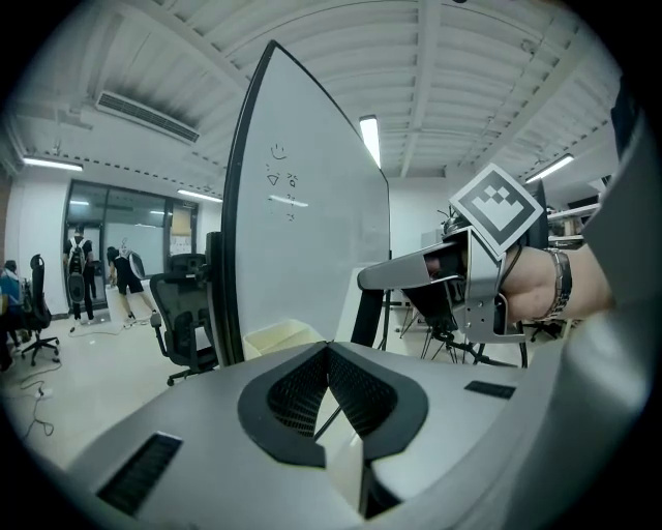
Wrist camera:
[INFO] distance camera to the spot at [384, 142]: 212.8 cm
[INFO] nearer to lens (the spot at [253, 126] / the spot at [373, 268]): the spot at [373, 268]
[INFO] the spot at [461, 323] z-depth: 11.7 cm
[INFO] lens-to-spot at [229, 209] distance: 20.5 cm
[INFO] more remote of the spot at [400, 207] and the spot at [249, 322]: the spot at [400, 207]
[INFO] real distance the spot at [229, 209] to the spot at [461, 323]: 32.1 cm
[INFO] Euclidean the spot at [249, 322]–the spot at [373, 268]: 22.0 cm
